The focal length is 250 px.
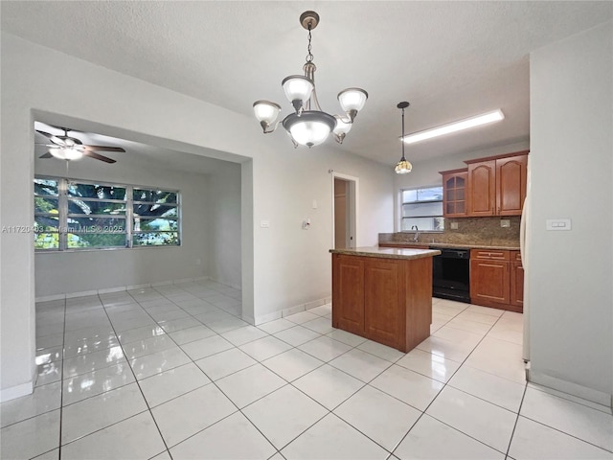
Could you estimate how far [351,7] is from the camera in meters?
1.60

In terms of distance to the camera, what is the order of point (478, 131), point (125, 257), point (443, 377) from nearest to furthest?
point (443, 377) < point (478, 131) < point (125, 257)

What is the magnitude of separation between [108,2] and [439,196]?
18.3 feet

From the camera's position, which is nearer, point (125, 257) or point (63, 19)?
point (63, 19)

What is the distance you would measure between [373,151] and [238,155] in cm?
262

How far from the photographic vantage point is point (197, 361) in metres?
2.30

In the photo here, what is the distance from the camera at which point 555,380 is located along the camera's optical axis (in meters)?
1.88

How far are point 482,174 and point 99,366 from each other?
5.67 meters

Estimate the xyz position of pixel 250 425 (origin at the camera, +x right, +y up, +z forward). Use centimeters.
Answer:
(-35, -122, 154)

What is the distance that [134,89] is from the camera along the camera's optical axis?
92.4 inches

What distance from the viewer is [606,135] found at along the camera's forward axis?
5.61 feet

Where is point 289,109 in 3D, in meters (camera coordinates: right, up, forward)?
(-0.21, 1.47, 3.04)

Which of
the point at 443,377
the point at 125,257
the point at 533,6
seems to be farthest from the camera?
the point at 125,257

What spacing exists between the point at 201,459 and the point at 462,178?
5159 millimetres

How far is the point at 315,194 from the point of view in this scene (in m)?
3.98

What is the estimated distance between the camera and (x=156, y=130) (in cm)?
244

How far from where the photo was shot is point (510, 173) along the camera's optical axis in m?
3.91

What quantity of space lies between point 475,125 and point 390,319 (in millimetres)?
2755

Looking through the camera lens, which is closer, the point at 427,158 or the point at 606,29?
the point at 606,29

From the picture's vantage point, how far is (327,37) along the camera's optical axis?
73.2 inches

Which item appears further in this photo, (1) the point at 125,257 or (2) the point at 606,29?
(1) the point at 125,257

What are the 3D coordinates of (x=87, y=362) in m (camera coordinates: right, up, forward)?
(-2.04, -1.23, 2.30)

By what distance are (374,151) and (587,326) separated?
361cm
